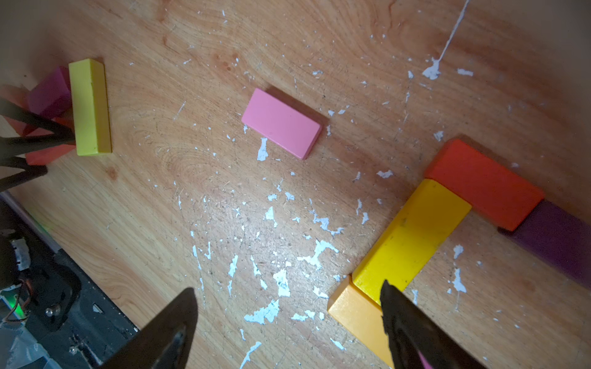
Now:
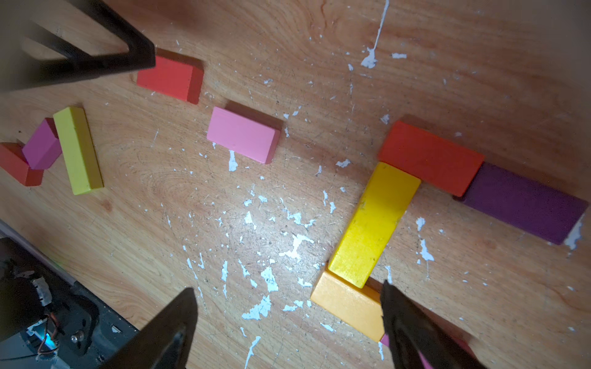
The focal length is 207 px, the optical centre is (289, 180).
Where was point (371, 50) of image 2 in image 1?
[436, 61]
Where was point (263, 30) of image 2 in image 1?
[322, 18]
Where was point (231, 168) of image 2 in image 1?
[260, 157]
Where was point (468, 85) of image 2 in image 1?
[533, 117]
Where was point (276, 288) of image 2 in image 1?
[288, 293]
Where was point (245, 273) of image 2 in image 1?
[255, 272]
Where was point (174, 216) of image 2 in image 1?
[187, 197]
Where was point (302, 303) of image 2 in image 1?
[314, 315]
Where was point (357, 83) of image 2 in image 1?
[415, 92]
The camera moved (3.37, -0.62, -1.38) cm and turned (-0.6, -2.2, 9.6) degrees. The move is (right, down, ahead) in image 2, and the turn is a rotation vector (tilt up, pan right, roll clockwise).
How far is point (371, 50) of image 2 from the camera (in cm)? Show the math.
Match in image 1: (436, 61)
Lens distortion: small, but non-square pixels can throw off triangulation
Estimated depth: about 15.9 cm
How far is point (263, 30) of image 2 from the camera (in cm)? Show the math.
Match in image 1: (322, 18)
Lens distortion: small, but non-square pixels can throw off triangulation
Estimated depth: about 17.9 cm
